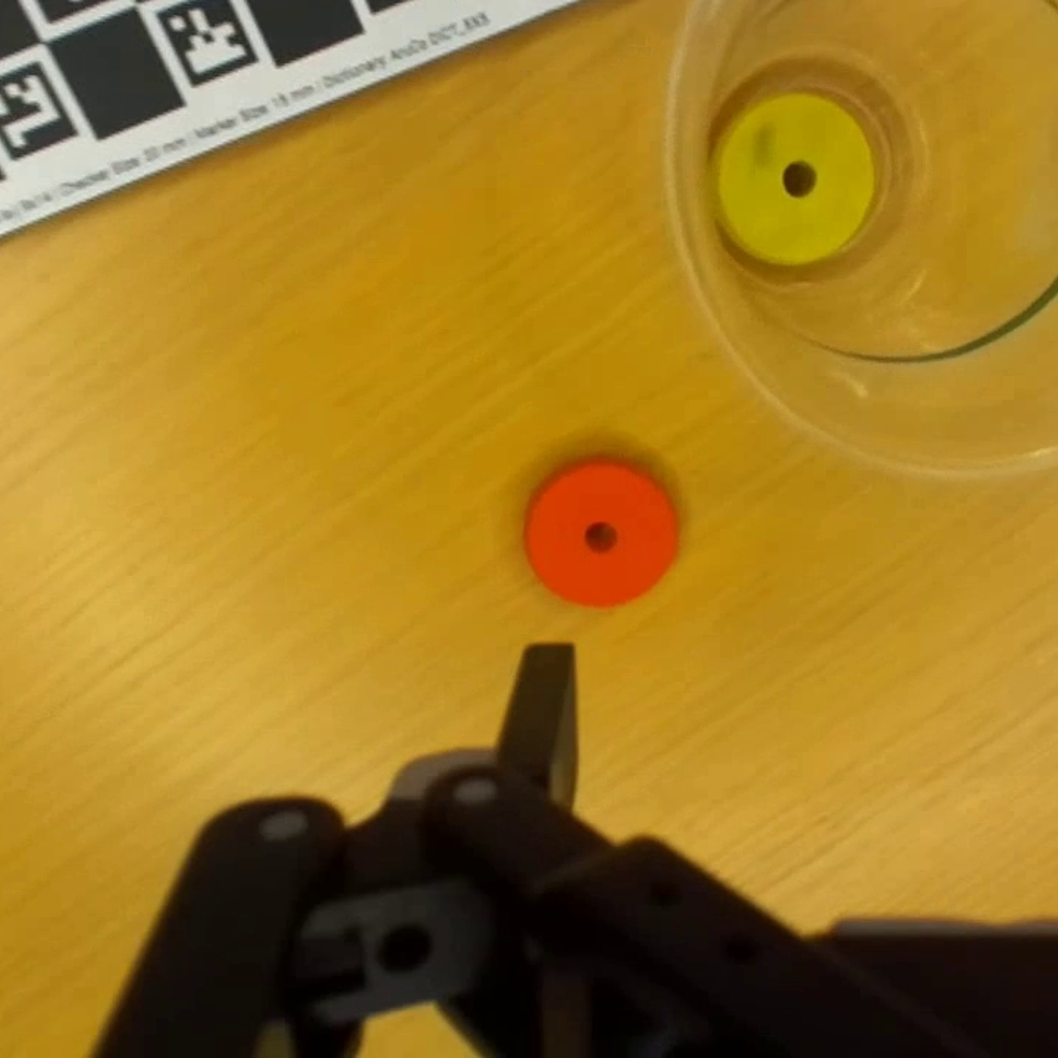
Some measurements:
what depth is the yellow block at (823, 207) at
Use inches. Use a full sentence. The yellow block at (823, 207) appears at a camera distance of 9.5 in.
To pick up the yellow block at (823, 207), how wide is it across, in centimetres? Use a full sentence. From the image, the width of the yellow block at (823, 207) is estimated at 3.7 cm.
